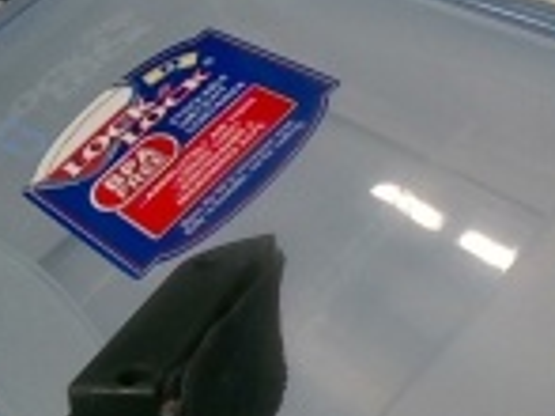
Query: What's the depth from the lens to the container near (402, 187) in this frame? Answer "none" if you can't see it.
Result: I'd say 5.2 in.
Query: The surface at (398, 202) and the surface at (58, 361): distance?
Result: They're about 2.4 in apart.
